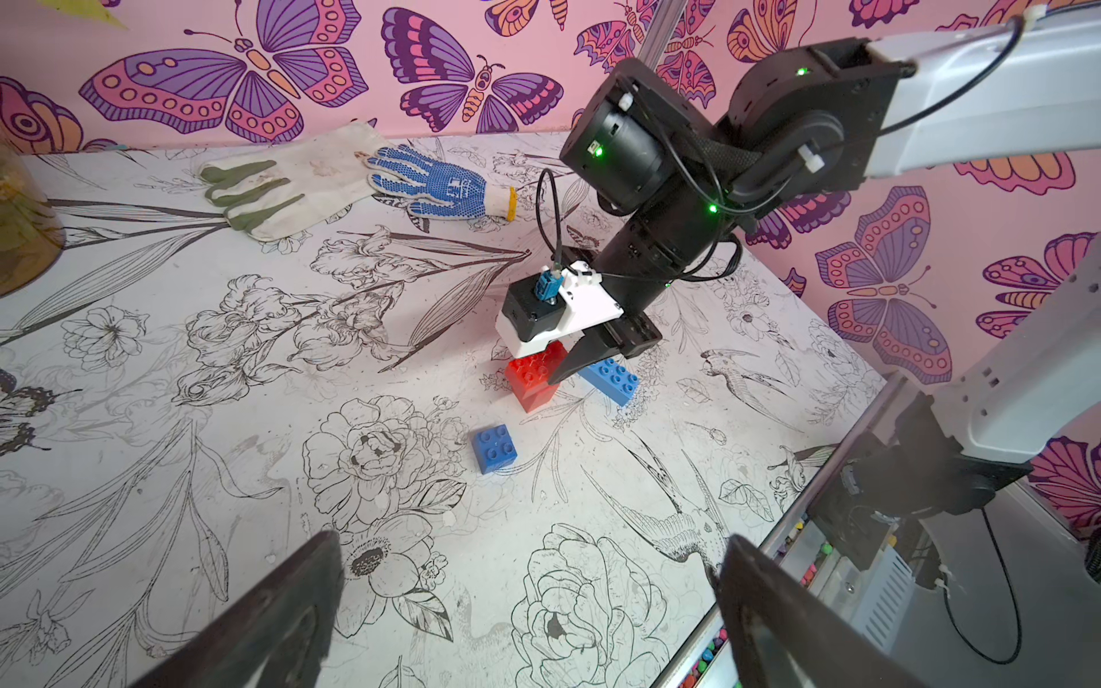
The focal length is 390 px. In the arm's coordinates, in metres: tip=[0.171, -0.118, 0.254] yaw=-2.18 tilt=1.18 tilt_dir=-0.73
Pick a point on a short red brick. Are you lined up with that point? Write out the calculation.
Short red brick: at (531, 394)
Spot straight below the gripper: (440, 638)
Gap right in the picture ~ 0.056 m
Gap up in the picture ~ 0.180 m
Picture right, in the arm's axes = (cos(yaw), sin(yaw)) = (cos(-2.18), sin(-2.18)) = (-0.572, -0.820)
Picture up, in the arm's axes = (-sin(yaw), cos(yaw)) = (0.820, -0.572)
Move = gap right * picture right + gap up * picture up = 0.056 * (-0.572, -0.820) + 0.180 * (0.820, -0.572) = (0.116, -0.149) m
New position = tip + move = (0.171, -0.118) + (0.116, -0.149) = (0.287, -0.267) m
Distance to move = sqrt(0.116**2 + (-0.149)**2) = 0.189 m
Lined up (within 0.02 m)? 0.189 >= 0.02, so no
